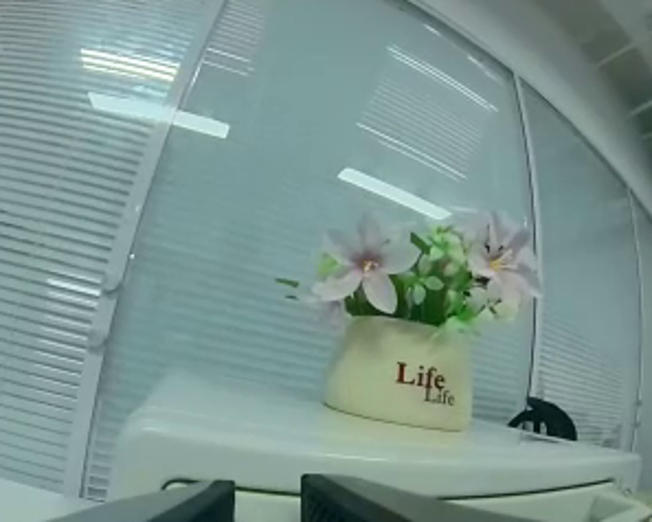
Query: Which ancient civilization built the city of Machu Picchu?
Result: Machu Picchu was built by the Inca civilization.
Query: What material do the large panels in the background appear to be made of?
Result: Glass, with blinds visible
Query: how far away is the spot at (369,459) from the camera in this shot
Give it in millimetres.
Result: Approximately 118 millimeters.
Query: What's the camera-distance offset of the spot at pixel (301,47) beyond the spot at pixel (31,380) in millimetres?
Result: by 426 millimeters
Query: The spot at pixel (319,150) — depth in millimetres?
Result: Around 742 millimeters.
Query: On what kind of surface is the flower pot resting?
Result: A glossy white surface
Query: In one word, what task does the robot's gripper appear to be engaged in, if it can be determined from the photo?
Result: Unclear
Query: Give me the range from the camera to the spot at pixel (538,384). Give it in millimetres.
Result: I'd say 903 millimeters.
